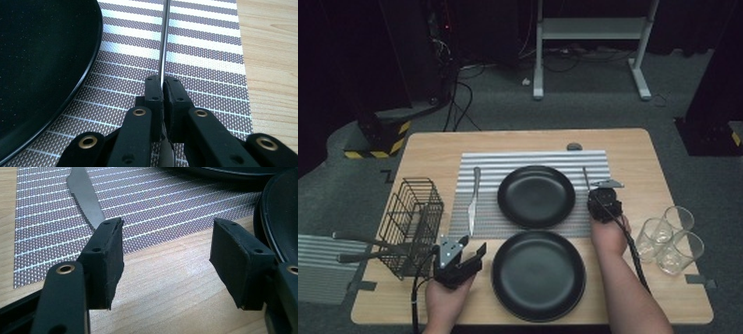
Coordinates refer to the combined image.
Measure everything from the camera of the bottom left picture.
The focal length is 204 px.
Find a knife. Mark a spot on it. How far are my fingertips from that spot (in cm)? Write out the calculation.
Where the fingertips would meet: at (165, 236), depth ≈ 11.4 cm
Knife: at (81, 184), depth ≈ 19.4 cm
Ahead = object depth - fingertip depth = 19.4 - 11.4 = 8.0 cm
Right of the fingertips ≈ -7.3 cm
Down from the fingertips ≈ -4.5 cm
Total distance = √(ahead² + right² + down²) = √(8.0² + (-7.3)² + (-4.5)²) = 11.7 cm
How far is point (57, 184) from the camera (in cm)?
19.3
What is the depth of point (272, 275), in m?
0.070
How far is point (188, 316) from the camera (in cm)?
11.5
